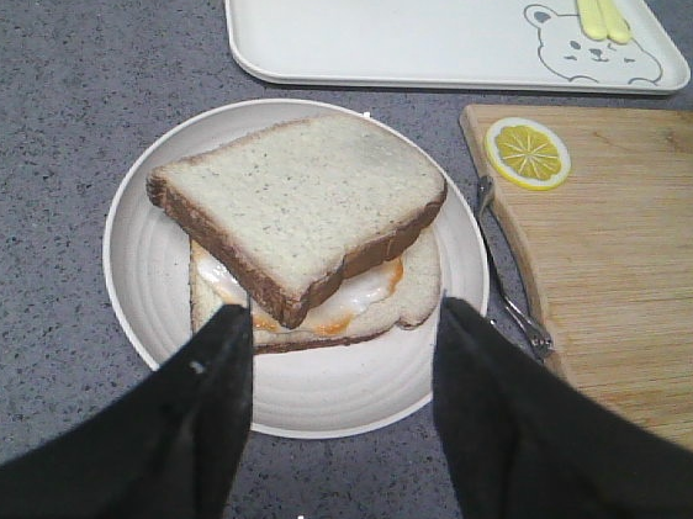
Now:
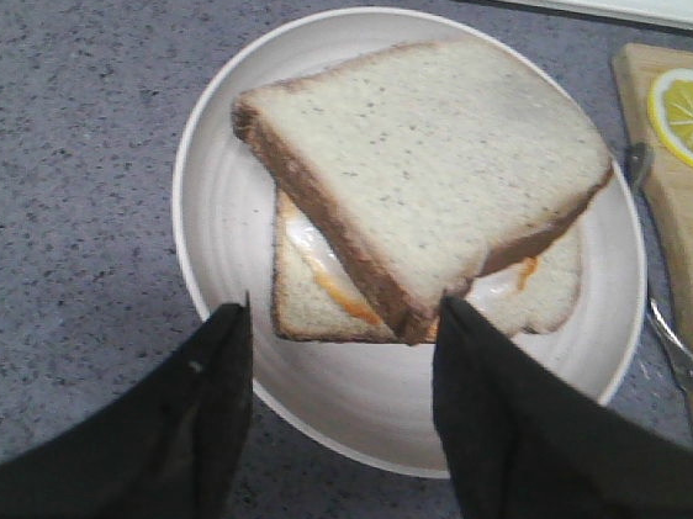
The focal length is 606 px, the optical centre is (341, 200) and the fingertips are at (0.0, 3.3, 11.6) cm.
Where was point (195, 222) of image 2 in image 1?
[125, 278]
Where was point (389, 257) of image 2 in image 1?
[268, 265]
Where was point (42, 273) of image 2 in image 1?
[0, 334]
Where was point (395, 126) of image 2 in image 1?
[275, 179]
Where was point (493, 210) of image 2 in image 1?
[351, 226]
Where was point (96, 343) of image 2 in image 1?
[48, 383]
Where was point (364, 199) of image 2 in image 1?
[250, 229]
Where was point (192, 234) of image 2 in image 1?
[123, 288]
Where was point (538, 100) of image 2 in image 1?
[390, 150]
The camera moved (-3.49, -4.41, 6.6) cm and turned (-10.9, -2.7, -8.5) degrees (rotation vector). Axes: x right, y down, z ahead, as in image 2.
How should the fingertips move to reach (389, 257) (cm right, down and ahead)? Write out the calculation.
In image 1: (268, 265)
Lens distortion: small
With the camera's turn undone = (268, 265) rotated by (10.9, 2.7, 8.5) degrees = (297, 140)
Disparity in y = 140 − 257 = -117 px
Pixels from centre = 140 − 200 = -60 px
Depth = (focal length × move down − pixels from centre × move ahead) ÷ disparity = (606 × (-4.41) − (-60) × 6.6) ÷ (-117) = (-2672.46 − (-396)) ÷ (-117) = -2276.46 ÷ (-117) = 19.5 cm
Right of the camera = (x − centre x) × depth ÷ focal length = (389 − 341) × 19.5 ÷ 606 = 1.5 cm
Down from the camera = (y − centre y) × depth ÷ focal length = (257 − 200) × 19.5 ÷ 606 = 1.8 cm
From the fingertips = (right, down, depth) − fingertips = (1.5, 1.8, 19.5) − (0.0, 3.3, 11.6) = (1.5, -1.5, 7.9) cm
Between the fingers? no
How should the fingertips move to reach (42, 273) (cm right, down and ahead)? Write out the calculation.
In image 1: (0, 334)
Lens distortion: small
With the camera's turn undone = (0, 334) rotated by (10.9, 2.7, 8.5) degrees = (35, 168)
Disparity in y = 168 − 273 = -105 px
Pixels from centre = 168 − 200 = -32 px
Depth = (focal length × move down − pixels from centre × move ahead) ÷ disparity = (606 × (-4.41) − (-32) × 6.6) ÷ (-105) = (-2672.46 − (-211.2)) ÷ (-105) = -2461.26 ÷ (-105) = 23.4 cm
Right of the camera = (x − centre x) × depth ÷ focal length = (42 − 341) × 23.4 ÷ 606 = -11.5 cm
Down from the camera = (y − centre y) × depth ÷ focal length = (273 − 200) × 23.4 ÷ 606 = 2.8 cm
From the fingertips = (right, down, depth) − fingertips = (-11.5, 2.8, 23.4) − (0.0, 3.3, 11.6) = (-11.5, -0.5, 11.8) cm
Between the fingers? no
